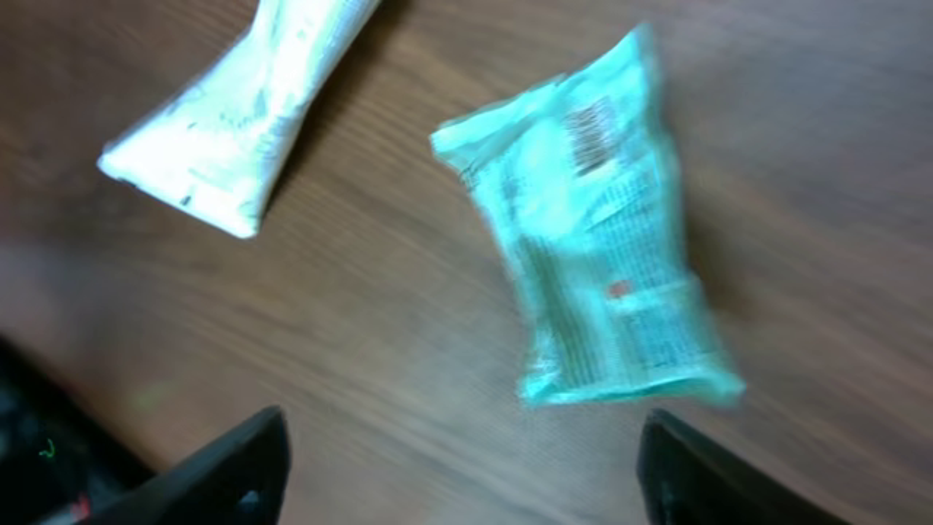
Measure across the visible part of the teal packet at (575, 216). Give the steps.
Actual size ≈ 12.3 cm
Edge pixels: (541, 85), (623, 398)
Size in pixels = √((623 − 541)² + (398 − 85)²) = 324 px
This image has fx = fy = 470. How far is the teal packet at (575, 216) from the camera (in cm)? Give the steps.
Depth = focal length × actual size ÷ size in pixels = 470 × 12.3 ÷ 324 = 17.8 cm
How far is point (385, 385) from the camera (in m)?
0.258
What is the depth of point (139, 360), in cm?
34.8
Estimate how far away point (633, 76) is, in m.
0.169
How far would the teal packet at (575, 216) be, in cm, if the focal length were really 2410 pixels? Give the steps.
Depth = focal length × actual size ÷ size in pixels = 2410 × 12.3 ÷ 324 = 91.5 cm
